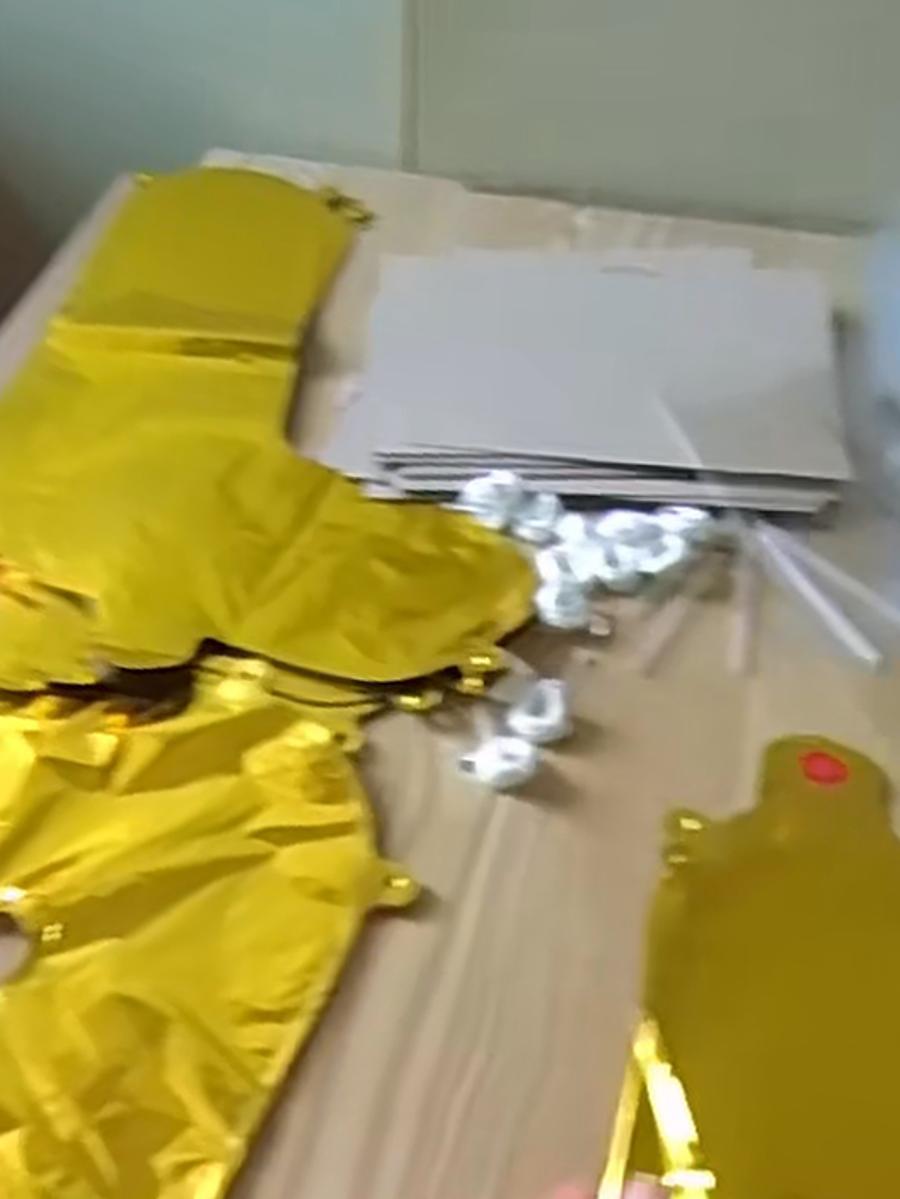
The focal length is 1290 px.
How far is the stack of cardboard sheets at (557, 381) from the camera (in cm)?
62.3
